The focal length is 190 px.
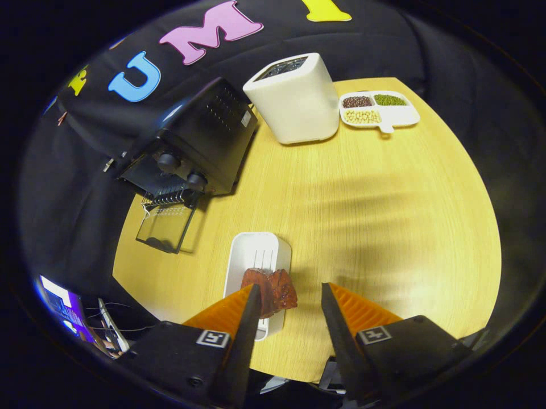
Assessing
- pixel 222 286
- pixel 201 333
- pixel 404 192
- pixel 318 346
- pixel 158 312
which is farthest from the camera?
pixel 158 312

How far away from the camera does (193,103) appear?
0.256 m

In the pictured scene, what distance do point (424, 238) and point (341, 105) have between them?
0.321 m

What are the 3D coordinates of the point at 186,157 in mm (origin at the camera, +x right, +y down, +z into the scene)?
(-135, -84, 260)

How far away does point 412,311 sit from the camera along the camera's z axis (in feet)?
0.447

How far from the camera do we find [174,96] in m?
0.604

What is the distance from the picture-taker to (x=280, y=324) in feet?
0.639

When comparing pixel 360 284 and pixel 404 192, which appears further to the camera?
pixel 404 192

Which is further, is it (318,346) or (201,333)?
(318,346)

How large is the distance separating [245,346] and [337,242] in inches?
7.55

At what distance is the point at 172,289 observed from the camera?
1.102 feet

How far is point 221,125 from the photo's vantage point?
316mm

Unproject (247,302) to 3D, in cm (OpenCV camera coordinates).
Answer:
(-1.9, 7.6, 11.0)

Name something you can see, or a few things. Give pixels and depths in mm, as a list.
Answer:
- tabletop (373,228): 213 mm

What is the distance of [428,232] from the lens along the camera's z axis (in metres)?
0.171

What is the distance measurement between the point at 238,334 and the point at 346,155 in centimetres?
30.7

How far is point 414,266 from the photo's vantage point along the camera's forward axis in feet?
0.535

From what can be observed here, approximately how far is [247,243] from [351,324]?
19.8 cm
